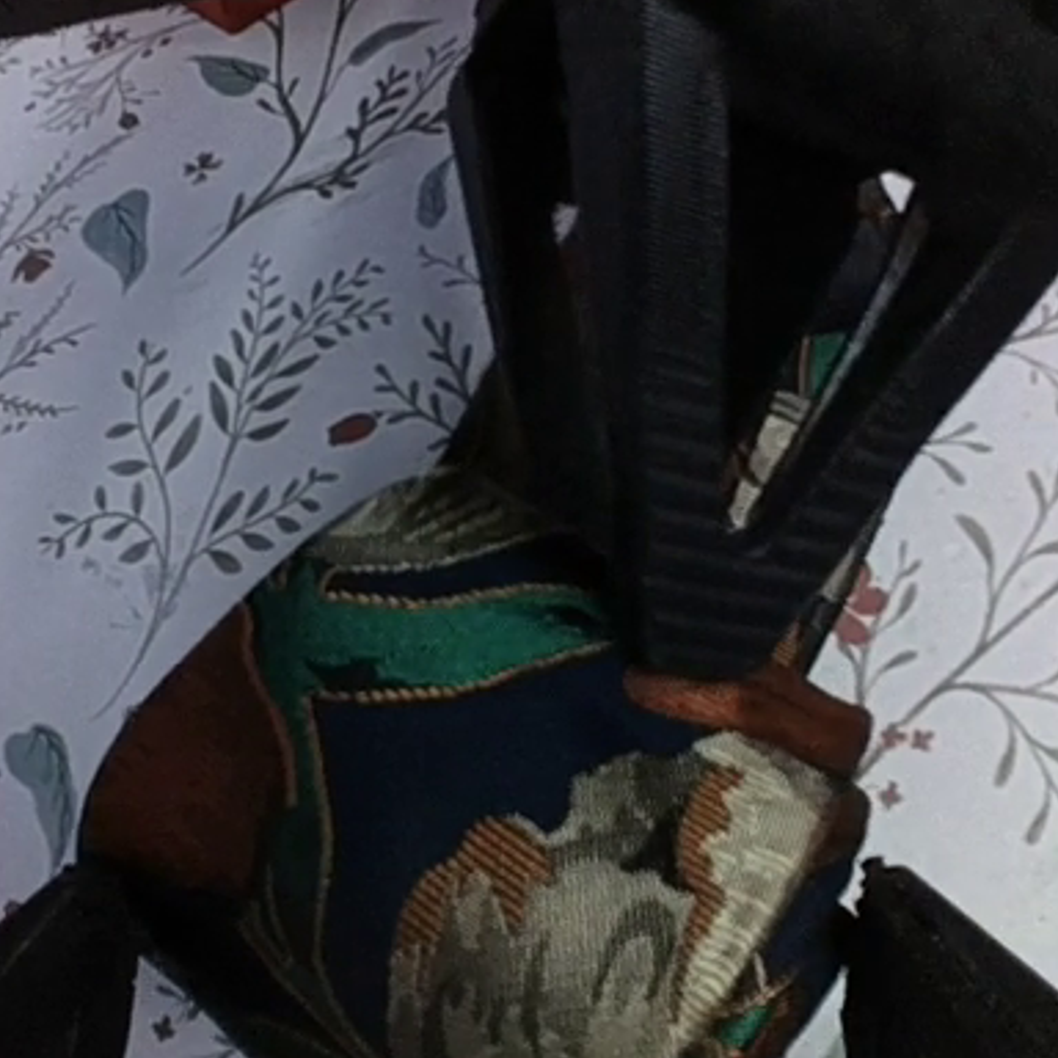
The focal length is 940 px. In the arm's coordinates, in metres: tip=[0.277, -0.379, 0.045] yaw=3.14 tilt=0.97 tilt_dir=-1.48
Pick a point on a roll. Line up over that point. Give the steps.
Roll: at (519, 852)
Going straight down, the gripper lands at: (485, 927)
Offset right in the image ~ 0.006 m
Offset up in the image ~ 0.007 m
Image right, in the arm's axes = (cos(yaw), sin(yaw)) = (cos(3.14), sin(3.14)) = (-1.000, 0.002)
Image up, in the arm's axes = (-sin(yaw), cos(yaw)) = (-0.002, -1.000)
Move = offset right * image right + offset up * image up = 0.006 * (-1.000, 0.002) + 0.007 * (-0.002, -1.000) = (-0.006, -0.007) m
New position = tip + move = (0.277, -0.379) + (-0.006, -0.007) = (0.271, -0.386) m
Length of the move = sqrt((-0.006)**2 + (-0.007)**2) = 0.009 m
Already lined up (within 0.02 m)? 0.009 < 0.02, so yes
